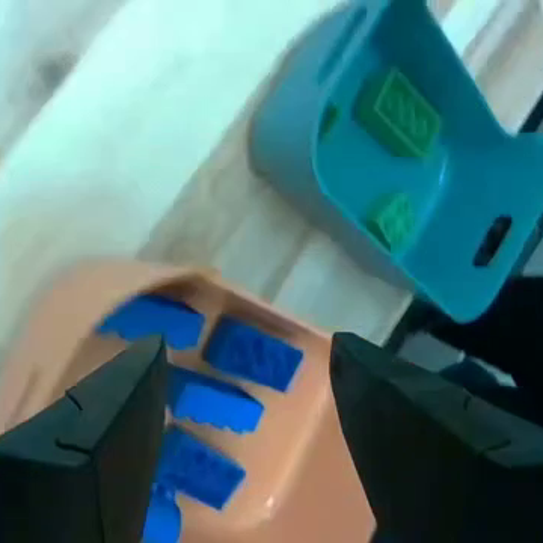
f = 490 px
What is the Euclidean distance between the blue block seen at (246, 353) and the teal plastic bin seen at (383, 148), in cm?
18.0 centimetres
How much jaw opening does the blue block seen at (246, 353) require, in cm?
3.3 centimetres
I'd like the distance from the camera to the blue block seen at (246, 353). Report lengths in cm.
31.0 centimetres
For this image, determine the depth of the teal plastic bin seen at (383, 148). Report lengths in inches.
13.8 inches
